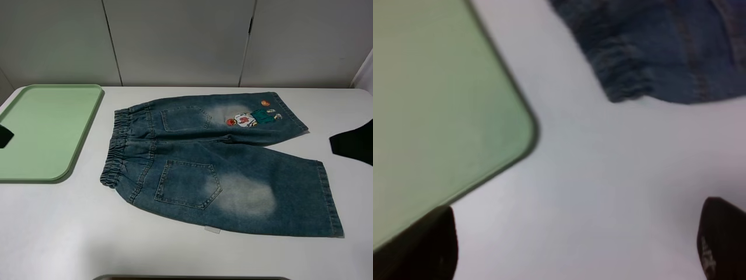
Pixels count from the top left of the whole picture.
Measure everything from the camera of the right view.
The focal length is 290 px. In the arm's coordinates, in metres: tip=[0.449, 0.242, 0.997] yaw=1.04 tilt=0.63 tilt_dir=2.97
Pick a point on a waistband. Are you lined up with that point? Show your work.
Waistband: at (629, 76)
Going straight down, the gripper lands at: (606, 204)
Offset right in the image ~ 0.030 m
Offset up in the image ~ 0.141 m
Image right, in the arm's axes = (cos(yaw), sin(yaw)) = (cos(1.04), sin(1.04)) = (0.506, 0.862)
Image up, in the arm's axes = (-sin(yaw), cos(yaw)) = (-0.862, 0.506)
Move = offset right * image right + offset up * image up = 0.030 * (0.506, 0.862) + 0.141 * (-0.862, 0.506) = (-0.106, 0.097) m
New position = tip + move = (0.449, 0.242) + (-0.106, 0.097) = (0.343, 0.339) m
Length of the move = sqrt((-0.106)**2 + 0.097**2) = 0.144 m
Lined up (within 0.02 m)? 0.144 >= 0.02, so no
